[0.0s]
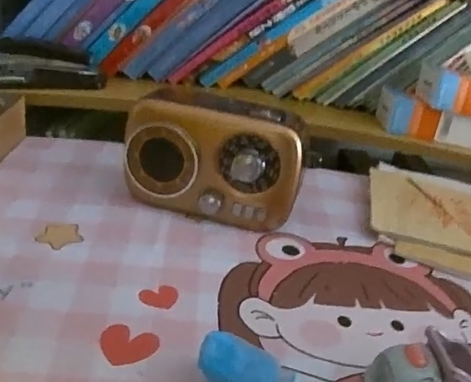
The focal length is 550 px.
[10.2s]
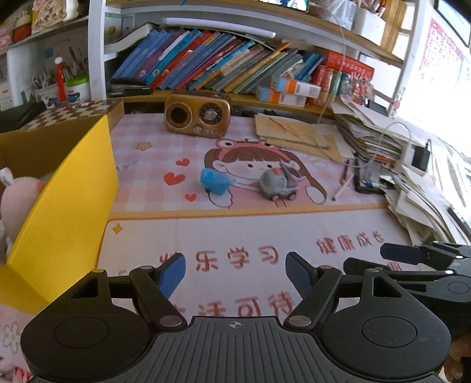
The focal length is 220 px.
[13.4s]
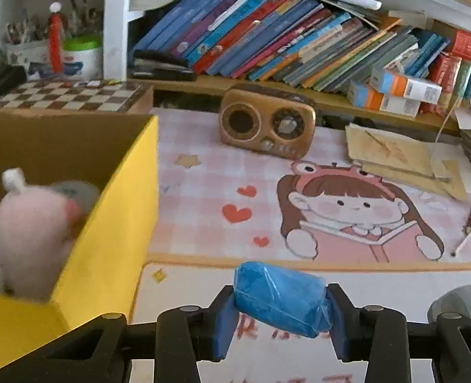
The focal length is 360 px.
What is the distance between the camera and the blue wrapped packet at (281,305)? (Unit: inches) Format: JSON {"estimate_in": 5.0}
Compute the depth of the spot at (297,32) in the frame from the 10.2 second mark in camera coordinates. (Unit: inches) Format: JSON {"estimate_in": 21.8}
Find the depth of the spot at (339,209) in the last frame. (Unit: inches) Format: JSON {"estimate_in": 16.9}
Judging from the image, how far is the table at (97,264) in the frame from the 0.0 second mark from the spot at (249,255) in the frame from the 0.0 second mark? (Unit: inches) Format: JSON {"estimate_in": 4.3}
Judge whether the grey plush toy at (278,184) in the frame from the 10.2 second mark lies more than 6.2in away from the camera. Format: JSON {"estimate": true}
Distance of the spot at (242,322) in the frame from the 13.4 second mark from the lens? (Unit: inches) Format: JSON {"estimate_in": 11.0}
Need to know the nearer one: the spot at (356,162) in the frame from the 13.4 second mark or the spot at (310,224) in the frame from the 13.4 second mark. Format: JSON {"estimate": "spot at (310,224) in the frame from the 13.4 second mark"}
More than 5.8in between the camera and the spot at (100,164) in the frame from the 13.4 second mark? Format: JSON {"estimate": true}
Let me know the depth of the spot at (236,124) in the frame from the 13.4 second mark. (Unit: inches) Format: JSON {"estimate_in": 20.0}
